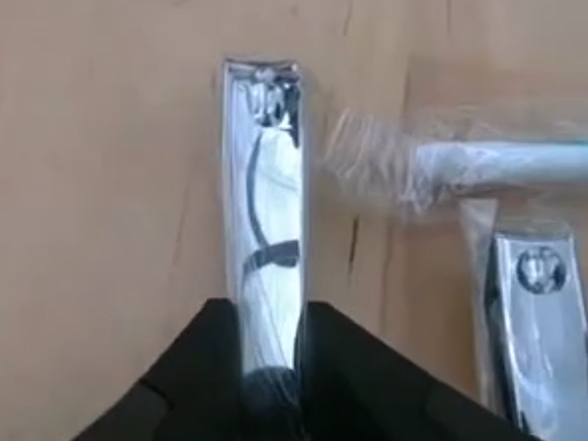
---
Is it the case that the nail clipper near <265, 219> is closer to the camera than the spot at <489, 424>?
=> No.
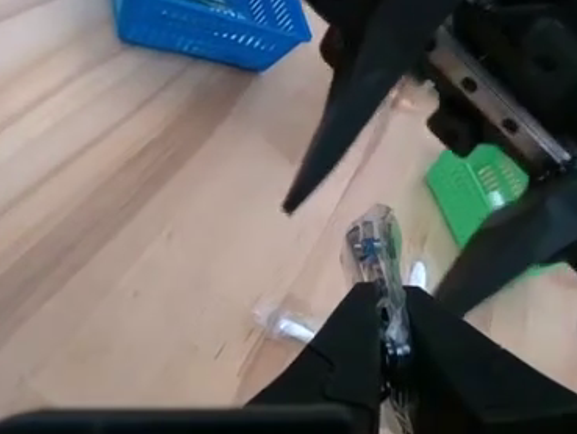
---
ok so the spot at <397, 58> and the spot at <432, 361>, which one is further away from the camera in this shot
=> The spot at <397, 58>.
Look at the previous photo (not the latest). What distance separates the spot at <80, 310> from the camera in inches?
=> 4.3 in.
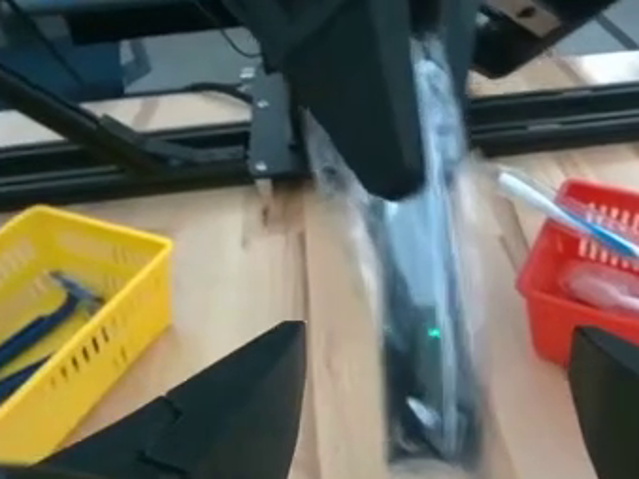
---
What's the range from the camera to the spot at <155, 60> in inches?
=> 64.8 in.
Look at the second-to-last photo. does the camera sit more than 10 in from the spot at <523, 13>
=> No.
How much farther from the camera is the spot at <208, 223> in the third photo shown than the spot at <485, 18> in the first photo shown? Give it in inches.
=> 12.5 in.
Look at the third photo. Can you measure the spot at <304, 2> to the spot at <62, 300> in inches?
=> 13.0 in.
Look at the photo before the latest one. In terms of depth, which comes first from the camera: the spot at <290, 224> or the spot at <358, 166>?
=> The spot at <290, 224>.
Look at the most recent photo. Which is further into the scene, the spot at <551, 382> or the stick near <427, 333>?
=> The spot at <551, 382>.
